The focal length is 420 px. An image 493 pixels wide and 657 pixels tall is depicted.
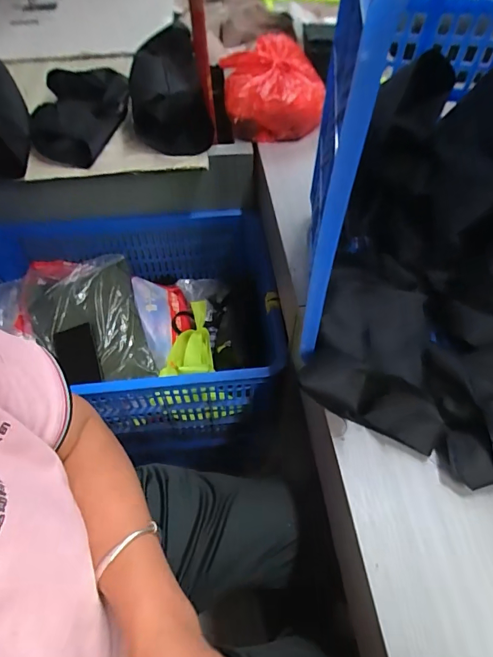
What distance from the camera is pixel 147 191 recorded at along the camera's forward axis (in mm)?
813

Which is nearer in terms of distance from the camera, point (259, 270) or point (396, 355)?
point (396, 355)

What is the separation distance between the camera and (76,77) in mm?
825

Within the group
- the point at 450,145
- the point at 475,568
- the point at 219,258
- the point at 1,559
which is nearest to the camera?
the point at 1,559

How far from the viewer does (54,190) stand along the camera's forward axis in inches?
29.74

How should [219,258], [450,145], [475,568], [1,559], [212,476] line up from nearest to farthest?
[1,559], [475,568], [450,145], [212,476], [219,258]

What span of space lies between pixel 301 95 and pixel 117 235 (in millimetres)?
471

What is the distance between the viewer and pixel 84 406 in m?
0.393

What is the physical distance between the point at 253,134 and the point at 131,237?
1.124 feet

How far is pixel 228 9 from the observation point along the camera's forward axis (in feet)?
3.678

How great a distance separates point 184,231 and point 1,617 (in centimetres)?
79.8

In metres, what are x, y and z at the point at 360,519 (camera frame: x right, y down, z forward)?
(0.126, 0.211, 0.463)

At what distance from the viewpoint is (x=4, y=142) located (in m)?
0.696

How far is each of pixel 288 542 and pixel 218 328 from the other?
0.560 meters

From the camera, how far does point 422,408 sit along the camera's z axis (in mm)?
474

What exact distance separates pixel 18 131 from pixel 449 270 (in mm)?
708

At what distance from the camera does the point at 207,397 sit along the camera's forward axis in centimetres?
78.7

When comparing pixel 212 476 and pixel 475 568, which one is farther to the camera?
pixel 212 476

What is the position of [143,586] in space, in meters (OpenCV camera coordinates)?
(-0.071, 0.178, 0.288)

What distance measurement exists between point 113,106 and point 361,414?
74.8 cm

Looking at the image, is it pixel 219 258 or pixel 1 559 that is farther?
pixel 219 258

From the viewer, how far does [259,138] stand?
2.674 ft

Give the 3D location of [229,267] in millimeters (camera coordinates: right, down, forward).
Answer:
(-41, -150, 1023)
